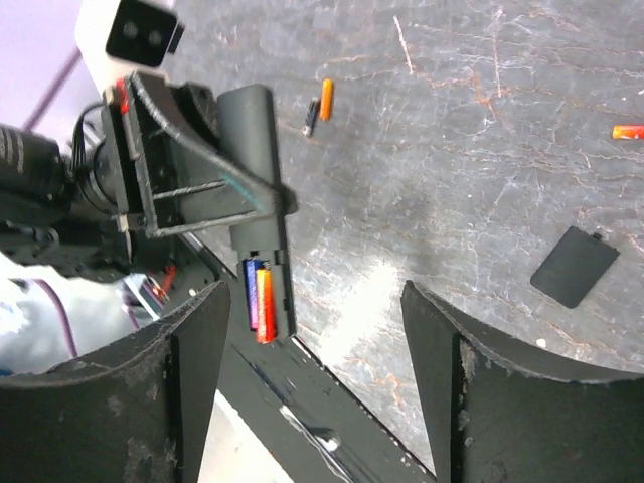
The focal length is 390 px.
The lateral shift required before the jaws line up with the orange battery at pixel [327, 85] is 0.6 inches right.
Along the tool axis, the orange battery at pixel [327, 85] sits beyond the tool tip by 12.6 inches.
